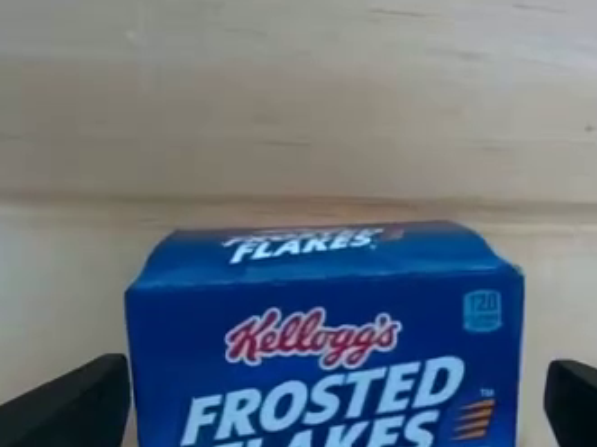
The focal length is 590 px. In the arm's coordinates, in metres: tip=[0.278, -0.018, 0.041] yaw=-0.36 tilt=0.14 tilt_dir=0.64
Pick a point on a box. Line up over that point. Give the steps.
Box: at (327, 336)
Where the gripper would land: (340, 381)
Error right in the image: about -0.003 m
Error up in the image: about 0.010 m
Image right, in the arm's axes = (cos(yaw), sin(yaw)) = (cos(-0.36), sin(-0.36)) = (0.936, -0.352)
Image up, in the arm's axes = (-sin(yaw), cos(yaw)) = (0.352, 0.936)
Move = error right * image right + error up * image up = -0.003 * (0.936, -0.352) + 0.010 * (0.352, 0.936) = (0.001, 0.010) m
Goal = tip + move = (0.278, -0.018) + (0.001, 0.010) = (0.279, -0.008) m
Length of the move = sqrt(0.001^2 + 0.010^2) = 0.010 m
Already lined up (within 0.02 m)? 0.010 < 0.02, so yes
